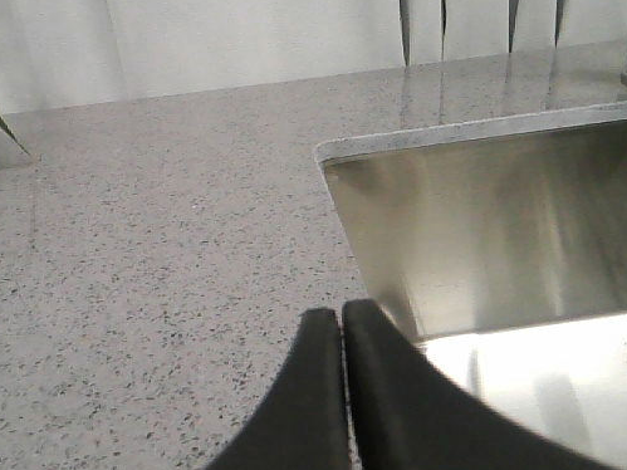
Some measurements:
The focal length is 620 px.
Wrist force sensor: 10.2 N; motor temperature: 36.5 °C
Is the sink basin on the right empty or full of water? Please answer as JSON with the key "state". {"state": "empty"}
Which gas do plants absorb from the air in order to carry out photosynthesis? Plants absorb carbon dioxide from the air for photosynthesis.
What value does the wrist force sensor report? The wrist force sensor reports 10.2 N.
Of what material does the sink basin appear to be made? Metal, probably stainless steel
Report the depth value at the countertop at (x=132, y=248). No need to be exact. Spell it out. fourteen inches
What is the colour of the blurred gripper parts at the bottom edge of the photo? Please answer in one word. Black
